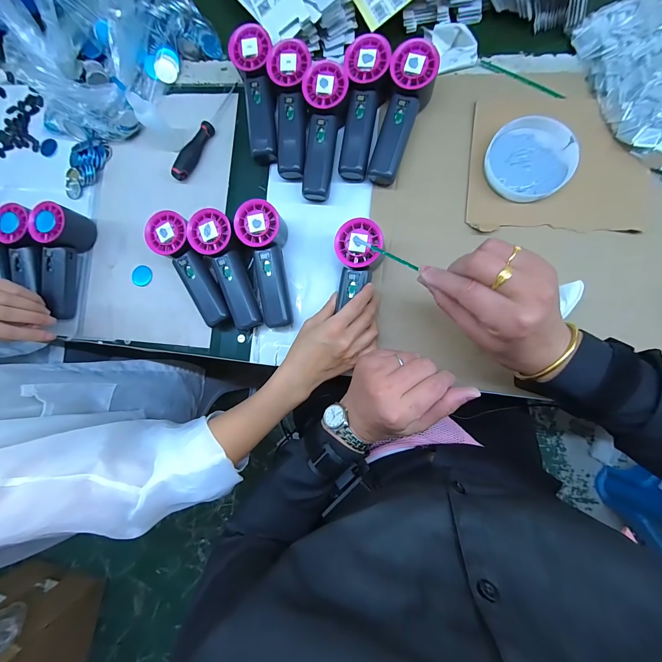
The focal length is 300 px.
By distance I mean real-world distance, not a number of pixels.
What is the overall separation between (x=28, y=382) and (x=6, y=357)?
143mm

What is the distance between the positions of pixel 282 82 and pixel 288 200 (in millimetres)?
141

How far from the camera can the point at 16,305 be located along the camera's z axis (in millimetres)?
360

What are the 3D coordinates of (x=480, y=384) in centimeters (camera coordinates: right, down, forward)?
(18.0, 6.4, 36.0)

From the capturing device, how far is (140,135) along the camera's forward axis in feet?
1.508

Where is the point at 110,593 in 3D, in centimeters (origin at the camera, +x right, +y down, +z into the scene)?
(-82.7, 98.3, 112.2)

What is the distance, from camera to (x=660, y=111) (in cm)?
34.2

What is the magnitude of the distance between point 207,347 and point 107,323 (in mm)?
161

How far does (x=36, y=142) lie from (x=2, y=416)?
1.433 ft

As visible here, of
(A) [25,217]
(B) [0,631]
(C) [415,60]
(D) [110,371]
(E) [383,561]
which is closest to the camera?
(E) [383,561]

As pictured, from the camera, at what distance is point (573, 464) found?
99.1 centimetres

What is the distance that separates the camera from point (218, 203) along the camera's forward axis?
0.434 meters

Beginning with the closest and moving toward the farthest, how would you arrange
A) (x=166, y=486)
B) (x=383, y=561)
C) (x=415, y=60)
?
(x=383, y=561), (x=166, y=486), (x=415, y=60)

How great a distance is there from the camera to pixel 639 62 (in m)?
0.355

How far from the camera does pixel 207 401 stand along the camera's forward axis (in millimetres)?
773

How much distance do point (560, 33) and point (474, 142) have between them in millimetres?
197

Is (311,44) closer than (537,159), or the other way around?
(537,159)

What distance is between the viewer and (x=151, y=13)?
0.438 meters

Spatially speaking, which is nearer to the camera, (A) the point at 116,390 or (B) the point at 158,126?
(B) the point at 158,126

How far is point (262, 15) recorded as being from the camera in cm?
41.3

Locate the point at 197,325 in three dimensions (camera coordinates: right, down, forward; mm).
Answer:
(-184, -8, 415)

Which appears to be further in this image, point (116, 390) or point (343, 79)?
point (116, 390)

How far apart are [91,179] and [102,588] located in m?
1.433
